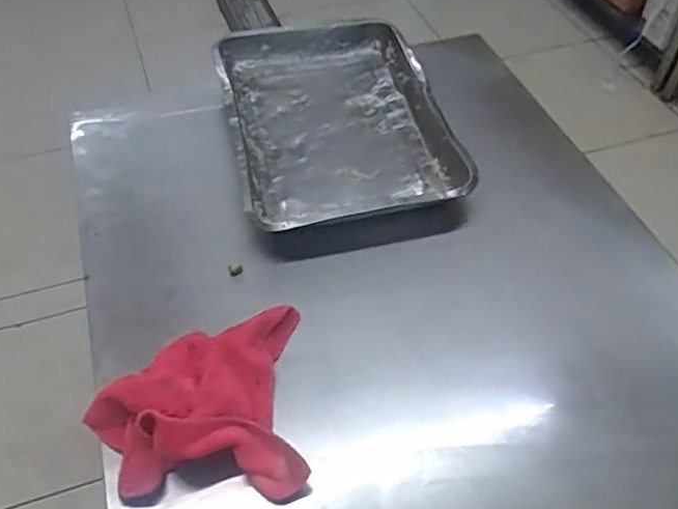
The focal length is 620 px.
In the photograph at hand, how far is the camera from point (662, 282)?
0.688m

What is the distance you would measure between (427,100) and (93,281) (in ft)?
1.602

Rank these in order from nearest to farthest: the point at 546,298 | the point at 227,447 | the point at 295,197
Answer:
the point at 227,447 < the point at 546,298 < the point at 295,197

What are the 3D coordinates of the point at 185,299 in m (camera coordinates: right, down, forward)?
(-0.174, 0.050, 0.694)

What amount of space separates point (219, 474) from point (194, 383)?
0.290 ft

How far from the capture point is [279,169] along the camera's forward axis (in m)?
0.835

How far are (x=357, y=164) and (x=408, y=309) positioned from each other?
25.2 cm

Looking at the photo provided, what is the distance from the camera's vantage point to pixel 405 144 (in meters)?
0.857

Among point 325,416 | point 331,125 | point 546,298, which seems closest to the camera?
point 325,416

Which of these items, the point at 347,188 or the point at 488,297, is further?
the point at 347,188

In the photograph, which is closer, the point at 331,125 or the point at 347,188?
the point at 347,188

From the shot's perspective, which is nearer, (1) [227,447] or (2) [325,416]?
(1) [227,447]

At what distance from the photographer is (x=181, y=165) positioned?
2.816ft

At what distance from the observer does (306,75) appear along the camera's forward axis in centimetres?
95.9

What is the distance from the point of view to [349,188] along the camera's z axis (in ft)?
2.628

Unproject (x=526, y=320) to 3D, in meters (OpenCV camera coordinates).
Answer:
(0.205, 0.073, 0.677)

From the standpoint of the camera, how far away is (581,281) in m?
0.695

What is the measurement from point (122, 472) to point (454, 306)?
374mm

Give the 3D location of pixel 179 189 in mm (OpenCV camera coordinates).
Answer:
(-215, -88, 830)

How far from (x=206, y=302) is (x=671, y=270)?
1.720 ft

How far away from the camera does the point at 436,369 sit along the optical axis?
0.647 meters

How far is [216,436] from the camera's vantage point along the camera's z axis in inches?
21.30

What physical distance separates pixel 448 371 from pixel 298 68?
0.556 meters
